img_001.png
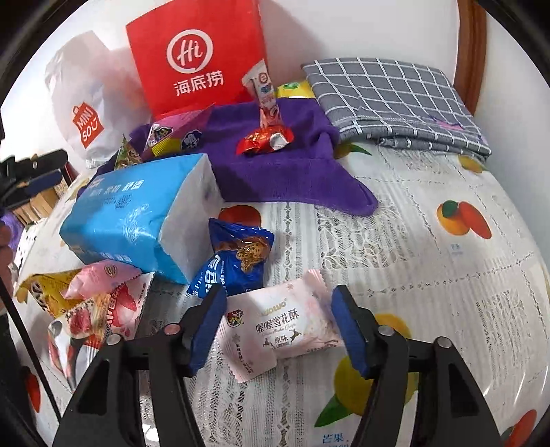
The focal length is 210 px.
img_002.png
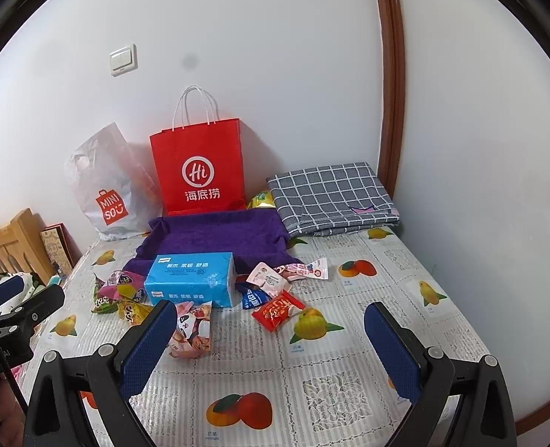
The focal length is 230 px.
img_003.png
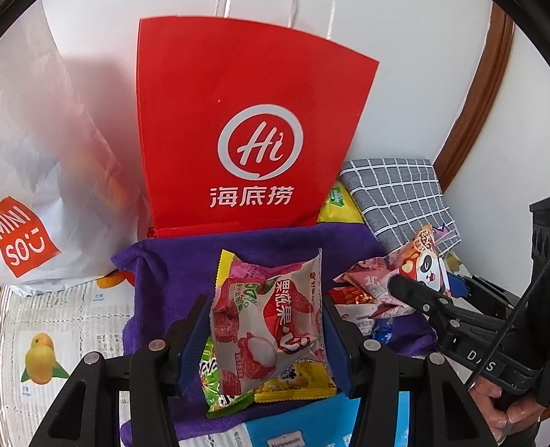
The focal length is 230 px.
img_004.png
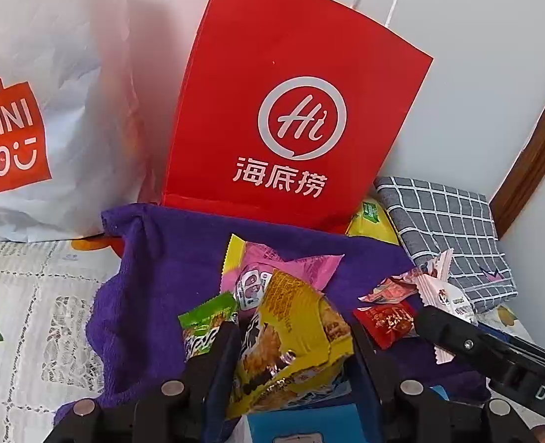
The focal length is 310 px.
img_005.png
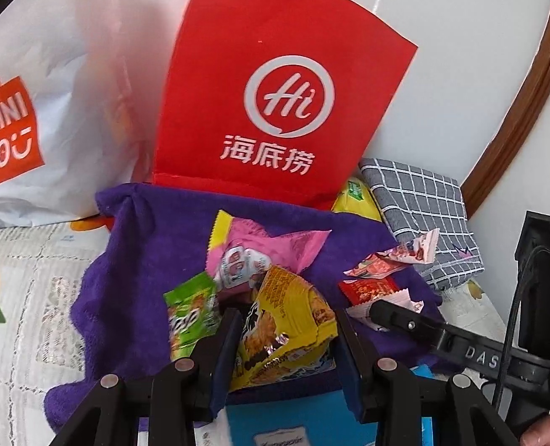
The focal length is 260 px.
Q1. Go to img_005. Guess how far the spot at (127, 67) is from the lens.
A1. 23.2 cm

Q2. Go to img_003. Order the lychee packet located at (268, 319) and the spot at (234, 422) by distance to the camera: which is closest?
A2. The lychee packet located at (268, 319)

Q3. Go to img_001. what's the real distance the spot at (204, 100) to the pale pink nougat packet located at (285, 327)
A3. 36.9 cm

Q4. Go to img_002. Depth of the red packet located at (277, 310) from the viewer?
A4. 33.3 cm

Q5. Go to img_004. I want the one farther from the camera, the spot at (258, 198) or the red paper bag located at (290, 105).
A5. The spot at (258, 198)

